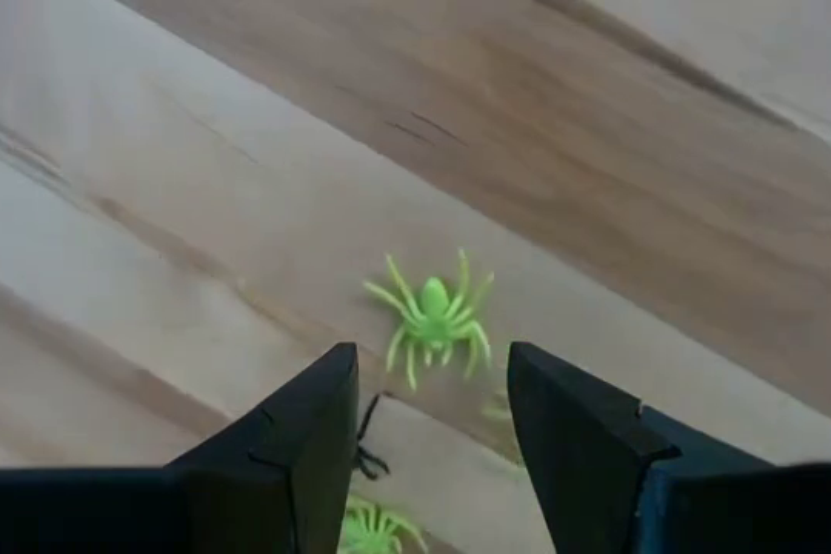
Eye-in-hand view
wrist cam: the light green spider at [439, 323] above or below the jaws' center line, how far
In mm, please. No need to be exact.
=> Up 3 mm
If the gripper moves 29 mm in the direction it points, is it still short of the light green spider at [439, 323], or not?
[A] No [B] Yes
=> [A] No
